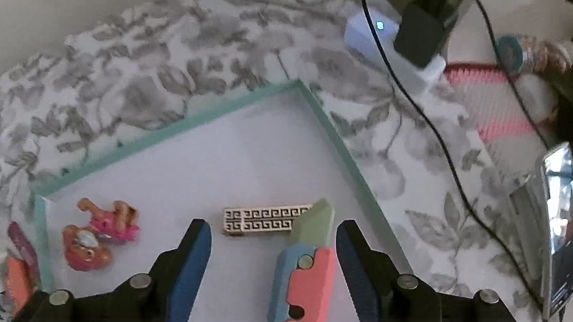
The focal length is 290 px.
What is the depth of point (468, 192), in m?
0.224
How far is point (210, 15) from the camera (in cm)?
35.3
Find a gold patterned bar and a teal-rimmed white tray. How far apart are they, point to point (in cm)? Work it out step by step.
Gold patterned bar: at (266, 220), depth ≈ 21.4 cm
Teal-rimmed white tray: at (337, 144), depth ≈ 23.3 cm
Offset across the image ≈ 8.2 cm
Depth offset = 23.3 - 21.4 = 1.9 cm
Distance = sqrt(offset across the image^2 + depth offset^2) = sqrt(8.2^2 + 1.9^2) = 8.4 cm
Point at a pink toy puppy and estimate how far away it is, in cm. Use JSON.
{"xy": [98, 237], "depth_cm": 20.5}
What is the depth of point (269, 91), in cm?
25.7
